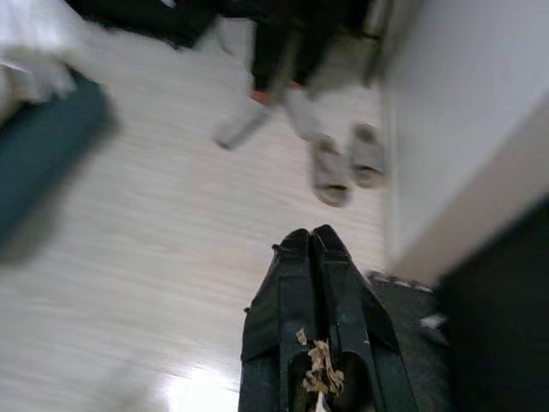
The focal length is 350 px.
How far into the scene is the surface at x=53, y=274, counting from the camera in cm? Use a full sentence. The distance from the camera to the surface at x=53, y=274 is 84.6 cm.
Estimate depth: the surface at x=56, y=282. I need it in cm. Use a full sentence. In this image, the depth of the surface at x=56, y=282 is roughly 83.7 cm.
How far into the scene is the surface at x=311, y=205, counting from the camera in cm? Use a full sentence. The distance between the lens and the surface at x=311, y=205 is 102.5 cm.
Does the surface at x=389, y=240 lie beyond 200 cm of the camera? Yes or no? No
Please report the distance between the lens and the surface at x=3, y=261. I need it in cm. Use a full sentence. The depth of the surface at x=3, y=261 is 85.3 cm.
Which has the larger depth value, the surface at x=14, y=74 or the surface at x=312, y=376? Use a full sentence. Out of the surface at x=14, y=74 and the surface at x=312, y=376, the one further from the camera is the surface at x=14, y=74.
